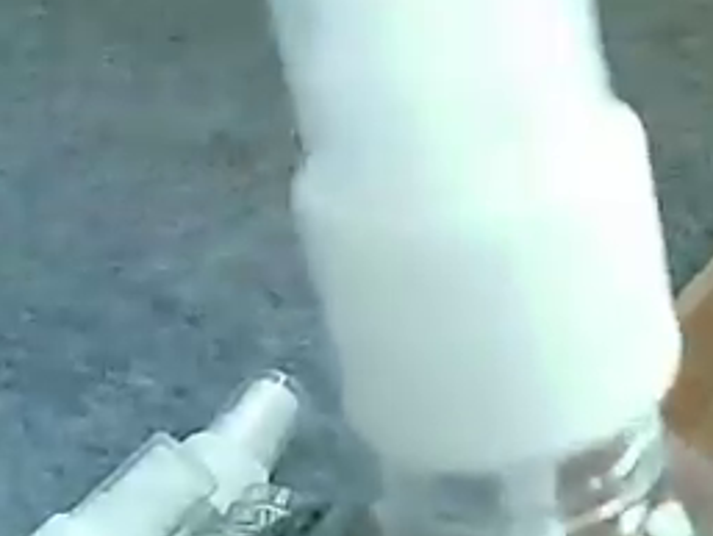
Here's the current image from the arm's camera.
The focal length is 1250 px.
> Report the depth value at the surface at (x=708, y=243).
Roughly 35.3 centimetres
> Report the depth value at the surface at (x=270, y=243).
Roughly 37.0 centimetres
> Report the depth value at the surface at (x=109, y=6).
Roughly 47.9 centimetres
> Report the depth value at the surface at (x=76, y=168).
Roughly 40.5 centimetres
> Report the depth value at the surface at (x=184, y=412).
Roughly 32.3 centimetres
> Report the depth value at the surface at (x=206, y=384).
Roughly 33.0 centimetres
